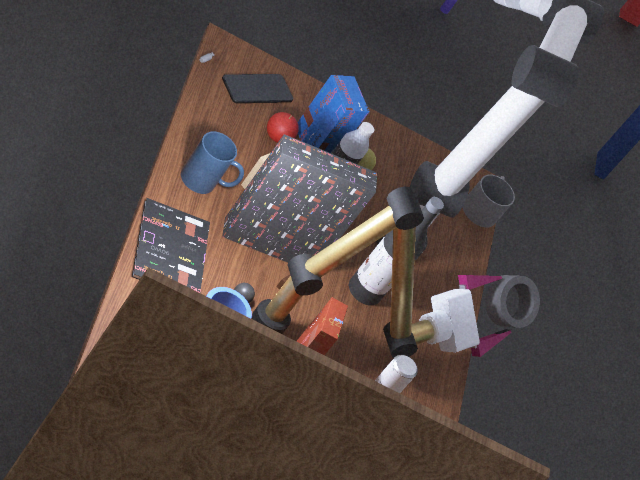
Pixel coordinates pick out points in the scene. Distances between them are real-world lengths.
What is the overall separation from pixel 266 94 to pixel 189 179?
1.219 feet

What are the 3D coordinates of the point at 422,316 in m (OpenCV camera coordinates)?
(0.205, 0.153, 3.900)

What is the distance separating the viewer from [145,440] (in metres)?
3.486

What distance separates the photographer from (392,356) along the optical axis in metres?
3.845

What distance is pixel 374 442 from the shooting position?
3.369m

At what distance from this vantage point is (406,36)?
563.9cm

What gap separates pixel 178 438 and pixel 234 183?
2.234ft

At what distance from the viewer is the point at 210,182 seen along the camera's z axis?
3.933m

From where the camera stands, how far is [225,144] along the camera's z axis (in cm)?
394.4

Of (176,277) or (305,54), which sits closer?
(176,277)

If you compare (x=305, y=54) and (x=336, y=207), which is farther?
(x=305, y=54)

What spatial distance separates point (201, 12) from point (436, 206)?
5.493 feet

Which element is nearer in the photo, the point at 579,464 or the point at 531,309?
the point at 531,309

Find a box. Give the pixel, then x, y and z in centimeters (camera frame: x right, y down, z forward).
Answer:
(333,113), at (2.8, -26.5, 408.9)

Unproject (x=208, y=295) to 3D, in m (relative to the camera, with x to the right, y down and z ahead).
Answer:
(-0.213, 0.106, 3.732)

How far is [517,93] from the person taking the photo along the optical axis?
3.729 m

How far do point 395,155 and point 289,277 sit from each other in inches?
26.43

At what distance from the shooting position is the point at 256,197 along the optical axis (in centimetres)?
382.0
